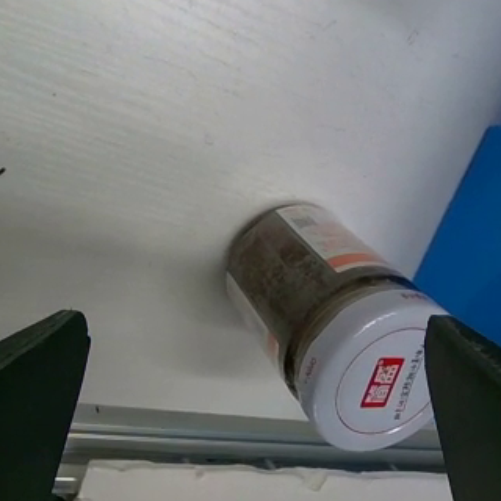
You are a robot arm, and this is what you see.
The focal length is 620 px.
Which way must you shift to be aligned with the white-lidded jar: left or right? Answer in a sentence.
To line up with the white-lidded jar, the gripper must shift right.
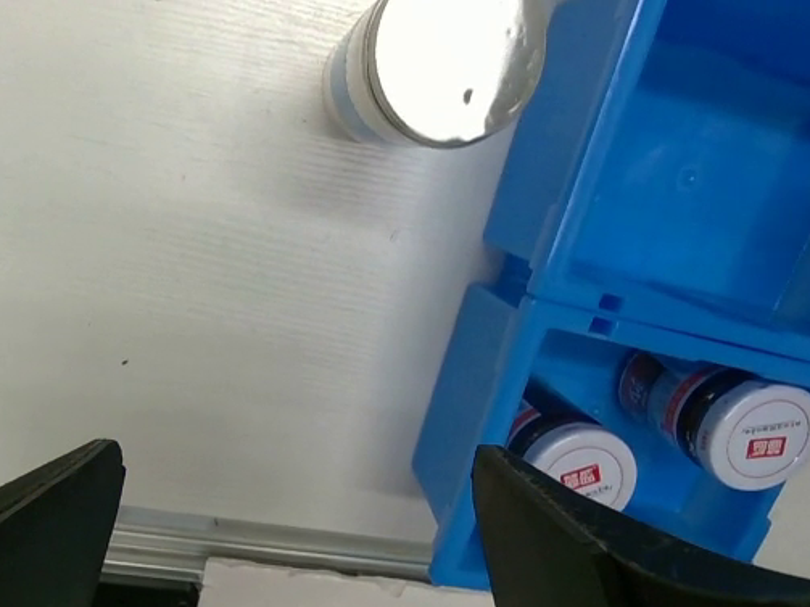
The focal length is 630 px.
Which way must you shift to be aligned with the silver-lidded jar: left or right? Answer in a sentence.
To line up with the silver-lidded jar, the gripper must shift right.
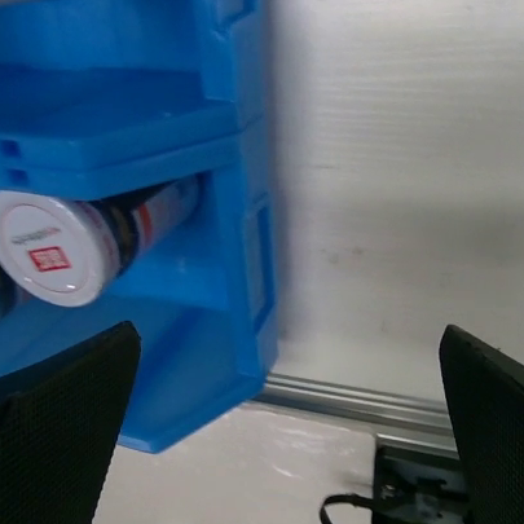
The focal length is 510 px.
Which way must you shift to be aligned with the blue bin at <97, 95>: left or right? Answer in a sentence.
To line up with the blue bin, the gripper must shift left.
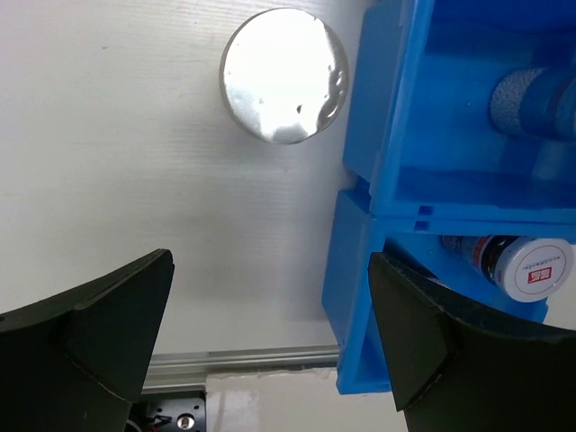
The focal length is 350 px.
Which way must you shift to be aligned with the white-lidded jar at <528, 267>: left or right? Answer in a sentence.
To line up with the white-lidded jar at <528, 267>, the gripper must shift right.
